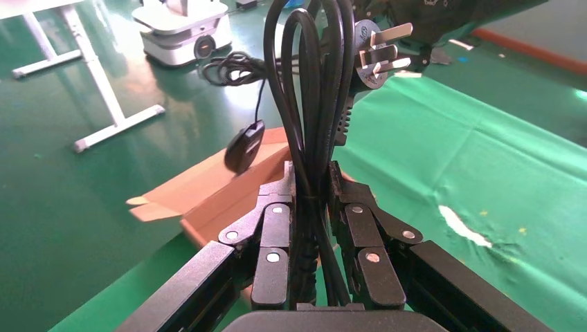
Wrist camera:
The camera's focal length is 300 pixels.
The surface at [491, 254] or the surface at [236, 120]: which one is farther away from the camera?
The surface at [236, 120] is farther.
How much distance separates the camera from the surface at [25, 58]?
It's 2.31 m away.
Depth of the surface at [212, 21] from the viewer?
Roughly 2.48 m.
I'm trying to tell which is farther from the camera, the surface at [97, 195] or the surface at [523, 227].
The surface at [97, 195].
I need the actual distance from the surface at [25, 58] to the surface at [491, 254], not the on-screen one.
Roughly 3.18 m in a straight line.
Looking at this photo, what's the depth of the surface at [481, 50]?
Somewhere near 2.92 m.
